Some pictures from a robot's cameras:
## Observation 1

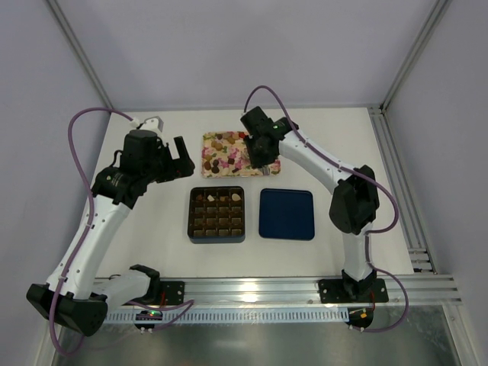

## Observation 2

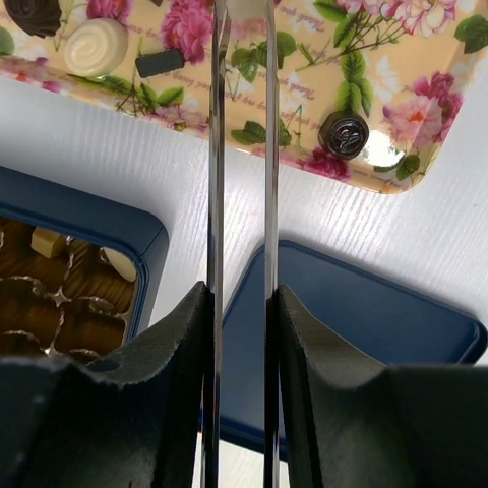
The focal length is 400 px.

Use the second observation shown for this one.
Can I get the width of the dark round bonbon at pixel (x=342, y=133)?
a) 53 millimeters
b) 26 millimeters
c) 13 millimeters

b

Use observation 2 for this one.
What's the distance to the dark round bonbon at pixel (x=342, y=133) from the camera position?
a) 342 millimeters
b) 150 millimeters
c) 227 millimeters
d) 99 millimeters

c

